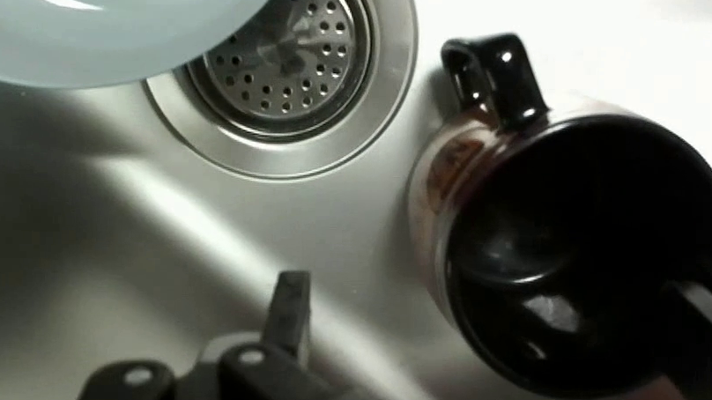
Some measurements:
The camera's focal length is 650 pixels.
Estimate the true distance between the cup at (590, 255) and the sink at (344, 229). (Unit: cm) Around 10.8 centimeters, point to point.
So is the sink at (344, 229) further from the camera than 20 centimeters, would you say? yep
please estimate depth for the cup at (590, 255)
(Unit: cm) Close to 27.2 centimeters.
Quick one: depth of pixel (362, 92) in cm? 28.7 centimeters or so.
Please tell me the depth of pixel (359, 11) as seen from the camera. (Unit: cm) I'd estimate 28.2 centimeters.
